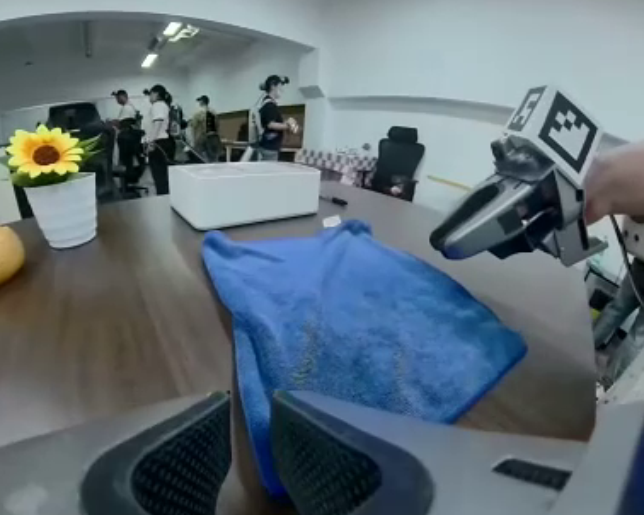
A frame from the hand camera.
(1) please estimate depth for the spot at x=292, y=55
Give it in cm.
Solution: 322.5 centimetres
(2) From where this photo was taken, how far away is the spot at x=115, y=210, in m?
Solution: 0.417 metres
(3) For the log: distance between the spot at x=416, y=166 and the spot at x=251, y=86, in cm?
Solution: 315.1 centimetres
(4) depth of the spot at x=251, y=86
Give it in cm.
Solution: 389.0 centimetres
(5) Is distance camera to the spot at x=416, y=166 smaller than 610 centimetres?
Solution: Yes
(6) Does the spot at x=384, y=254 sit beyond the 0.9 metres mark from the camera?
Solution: No
